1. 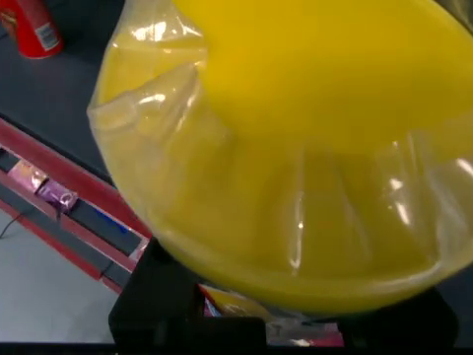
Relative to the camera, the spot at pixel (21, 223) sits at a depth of 1264 mm.
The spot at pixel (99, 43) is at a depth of 522 mm.
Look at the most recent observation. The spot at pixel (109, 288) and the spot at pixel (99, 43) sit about 945 mm from each other.
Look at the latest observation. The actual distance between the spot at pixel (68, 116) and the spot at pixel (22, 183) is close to 563 mm.
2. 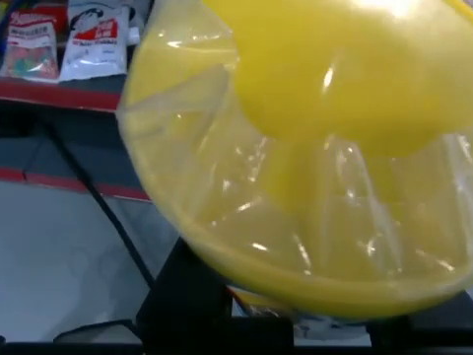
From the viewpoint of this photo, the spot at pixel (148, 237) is 1065 mm away.
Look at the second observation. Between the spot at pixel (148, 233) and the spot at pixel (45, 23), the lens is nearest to the spot at pixel (45, 23).
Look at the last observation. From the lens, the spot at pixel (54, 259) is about 1097 mm away.
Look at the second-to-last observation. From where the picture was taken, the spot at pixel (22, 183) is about 851 mm away.
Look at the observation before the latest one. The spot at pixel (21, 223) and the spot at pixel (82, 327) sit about 480 mm from each other.
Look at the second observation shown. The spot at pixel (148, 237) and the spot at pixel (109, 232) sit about 141 mm from each other.
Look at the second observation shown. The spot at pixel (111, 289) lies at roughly 1049 mm from the camera.
